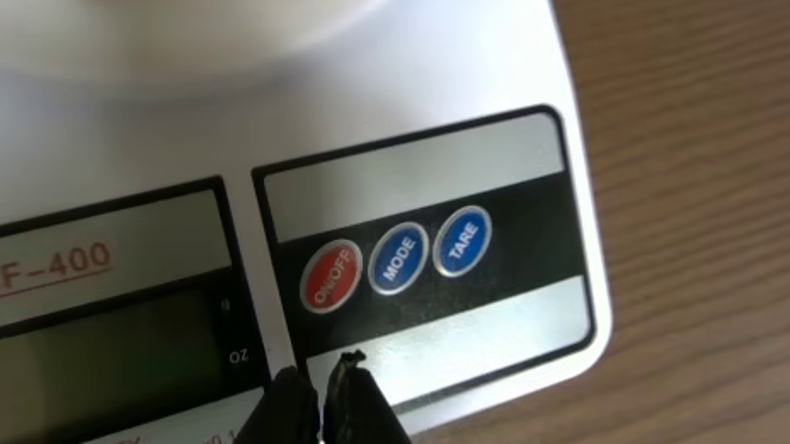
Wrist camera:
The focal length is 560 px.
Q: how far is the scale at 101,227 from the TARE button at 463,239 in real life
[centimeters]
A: 7.1 centimeters.
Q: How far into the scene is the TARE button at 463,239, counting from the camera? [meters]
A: 0.116 meters.
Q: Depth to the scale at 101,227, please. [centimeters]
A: 9.9 centimeters.
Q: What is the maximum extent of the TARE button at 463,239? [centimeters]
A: 1.6 centimeters.
